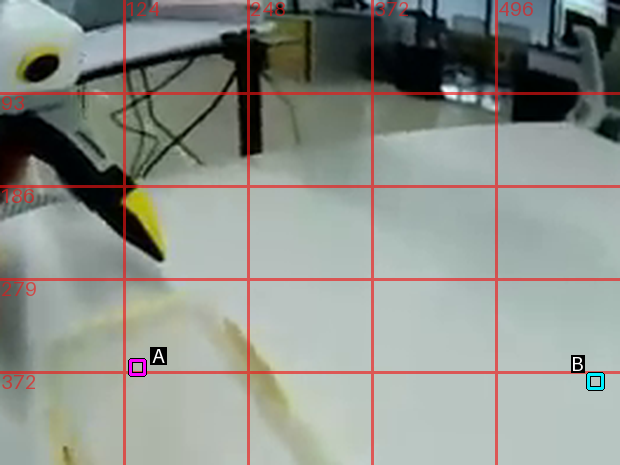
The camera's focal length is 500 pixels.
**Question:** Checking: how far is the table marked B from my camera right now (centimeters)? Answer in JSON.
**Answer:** {"estimate_cm": 26}

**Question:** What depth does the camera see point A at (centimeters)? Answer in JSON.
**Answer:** {"estimate_cm": 26}

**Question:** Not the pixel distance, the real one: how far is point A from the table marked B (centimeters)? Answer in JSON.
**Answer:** {"estimate_cm": 27}

